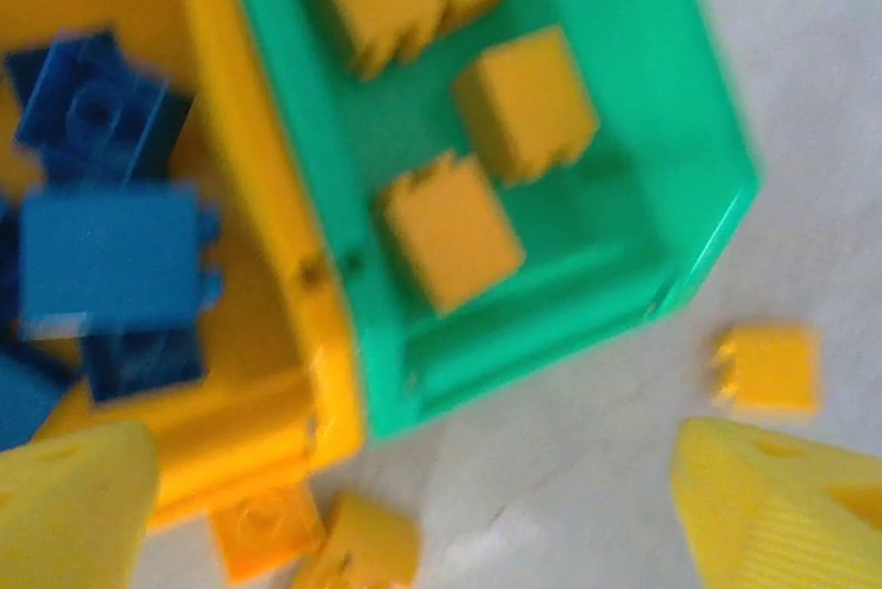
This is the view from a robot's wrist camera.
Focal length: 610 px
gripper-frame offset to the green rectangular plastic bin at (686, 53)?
In the end effector's frame, the offset from the fingertips to the green rectangular plastic bin at (686, 53) is 77 mm right, 42 mm up and 102 mm forward.
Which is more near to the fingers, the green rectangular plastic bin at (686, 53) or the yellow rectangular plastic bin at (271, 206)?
In the comparison of the green rectangular plastic bin at (686, 53) and the yellow rectangular plastic bin at (271, 206), the gripper's nearest is the yellow rectangular plastic bin.
